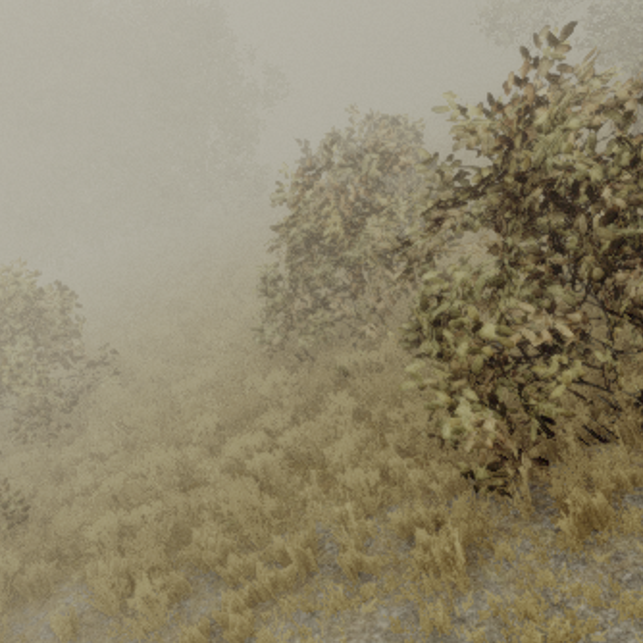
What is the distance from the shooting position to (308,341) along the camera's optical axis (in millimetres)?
10686

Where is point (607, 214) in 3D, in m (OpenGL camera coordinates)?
(2.05, 0.77, -4.74)

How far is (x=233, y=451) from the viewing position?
783 cm

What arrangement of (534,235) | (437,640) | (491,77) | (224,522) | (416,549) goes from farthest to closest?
(491,77) → (224,522) → (534,235) → (416,549) → (437,640)

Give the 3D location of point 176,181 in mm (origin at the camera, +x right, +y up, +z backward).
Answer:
(-7576, 7140, -31038)

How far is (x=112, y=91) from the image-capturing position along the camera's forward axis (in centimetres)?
3140

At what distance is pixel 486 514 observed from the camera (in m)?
5.80

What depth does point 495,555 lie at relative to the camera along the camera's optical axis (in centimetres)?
520

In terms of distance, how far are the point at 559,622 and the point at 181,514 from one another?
426cm

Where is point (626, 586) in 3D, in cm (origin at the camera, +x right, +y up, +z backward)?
(216, -191, -467)

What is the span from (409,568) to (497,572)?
2.29 ft

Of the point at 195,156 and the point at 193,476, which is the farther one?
the point at 195,156

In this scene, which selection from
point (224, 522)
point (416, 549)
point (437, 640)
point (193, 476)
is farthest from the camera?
point (193, 476)

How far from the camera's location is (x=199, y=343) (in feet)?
43.0

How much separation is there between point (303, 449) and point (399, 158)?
15.5 feet

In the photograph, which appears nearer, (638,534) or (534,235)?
(638,534)

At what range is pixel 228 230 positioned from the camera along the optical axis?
28769 millimetres

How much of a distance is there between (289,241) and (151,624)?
579 cm

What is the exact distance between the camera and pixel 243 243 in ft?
75.1

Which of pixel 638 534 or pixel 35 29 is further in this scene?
pixel 35 29

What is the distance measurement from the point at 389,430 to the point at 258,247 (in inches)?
554

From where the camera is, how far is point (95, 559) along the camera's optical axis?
7318mm
